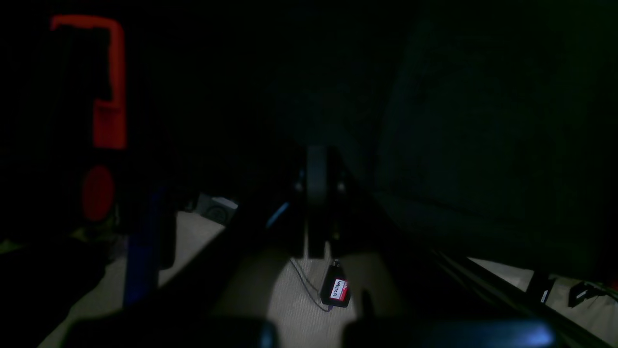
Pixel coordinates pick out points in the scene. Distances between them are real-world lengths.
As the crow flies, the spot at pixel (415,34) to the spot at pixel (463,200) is 101 mm.
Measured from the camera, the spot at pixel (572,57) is 159 mm away.
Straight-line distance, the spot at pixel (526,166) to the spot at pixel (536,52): 69 mm.
